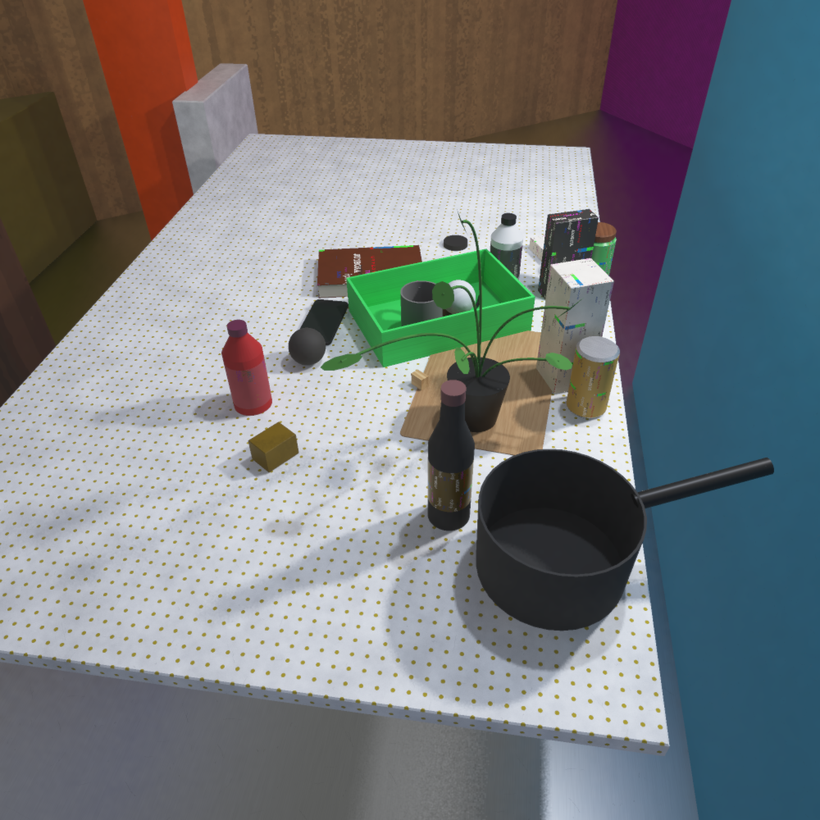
The distance from the camera to the pot at (x=571, y=533) is 934 millimetres.
The distance from the camera to the phone at (x=325, y=317) is 1332 millimetres.
The distance from the camera to pixel (x=250, y=481) is 1019 millimetres.
The distance from the camera to the box at (x=567, y=240) is 1303 millimetres.
The distance from the camera to the ball at (x=307, y=346) is 1185 millimetres.
The distance from the camera to pixel (x=440, y=312) is 1249 millimetres.
The camera's distance to pixel (x=593, y=143) is greater than its distance to pixel (x=706, y=486) by 3533 millimetres.
Given pixel (x=804, y=605) and pixel (x=726, y=474), the farther one from the lens is pixel (x=804, y=605).
